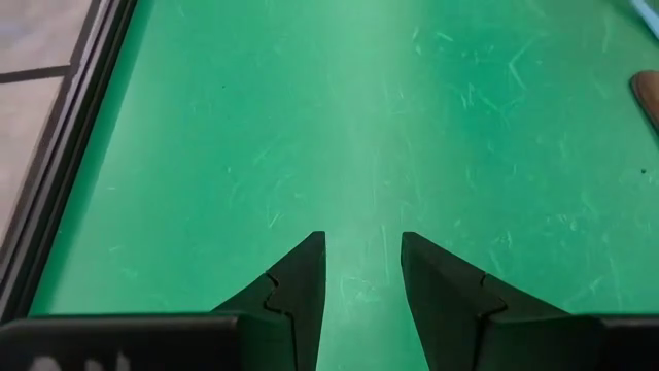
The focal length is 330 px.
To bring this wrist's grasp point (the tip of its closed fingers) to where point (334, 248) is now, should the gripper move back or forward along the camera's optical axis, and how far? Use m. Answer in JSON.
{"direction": "forward", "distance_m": 0.114}

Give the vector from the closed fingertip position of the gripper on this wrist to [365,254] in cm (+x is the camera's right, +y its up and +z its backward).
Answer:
(1.1, -2.3, -10.8)

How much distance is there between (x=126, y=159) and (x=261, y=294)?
28.6 cm

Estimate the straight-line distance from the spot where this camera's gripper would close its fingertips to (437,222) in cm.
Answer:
12.0

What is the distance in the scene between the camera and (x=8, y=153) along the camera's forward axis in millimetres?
1544

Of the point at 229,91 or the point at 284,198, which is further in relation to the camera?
the point at 229,91

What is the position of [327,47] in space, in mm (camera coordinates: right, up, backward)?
(-4, 122, -288)

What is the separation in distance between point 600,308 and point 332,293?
150mm

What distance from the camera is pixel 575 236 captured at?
0.195 metres

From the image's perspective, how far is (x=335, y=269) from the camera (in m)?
0.218

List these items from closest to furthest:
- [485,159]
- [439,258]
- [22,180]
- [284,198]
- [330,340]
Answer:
[439,258], [330,340], [485,159], [284,198], [22,180]

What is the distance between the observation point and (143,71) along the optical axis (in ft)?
1.071

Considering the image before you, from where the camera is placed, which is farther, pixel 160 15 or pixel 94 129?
pixel 160 15

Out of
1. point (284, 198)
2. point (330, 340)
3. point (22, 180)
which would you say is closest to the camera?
point (330, 340)

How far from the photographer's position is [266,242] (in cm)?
23.5

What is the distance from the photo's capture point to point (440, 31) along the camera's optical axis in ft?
0.883

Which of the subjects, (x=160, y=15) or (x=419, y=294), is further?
(x=160, y=15)

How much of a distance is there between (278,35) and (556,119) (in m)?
0.236

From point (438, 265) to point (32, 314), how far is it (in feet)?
1.063

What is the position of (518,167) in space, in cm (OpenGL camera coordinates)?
(12.1, 1.4, -21.7)

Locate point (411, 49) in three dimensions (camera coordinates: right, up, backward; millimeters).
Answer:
(63, 112, -269)

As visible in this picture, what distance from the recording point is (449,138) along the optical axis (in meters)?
0.234

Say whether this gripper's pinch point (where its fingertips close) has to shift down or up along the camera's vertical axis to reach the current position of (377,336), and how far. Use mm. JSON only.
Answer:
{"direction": "down", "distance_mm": 69}

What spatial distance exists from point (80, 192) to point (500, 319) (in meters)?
0.343

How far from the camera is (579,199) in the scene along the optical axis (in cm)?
20.2

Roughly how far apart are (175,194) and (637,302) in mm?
309

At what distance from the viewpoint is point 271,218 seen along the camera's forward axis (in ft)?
0.790
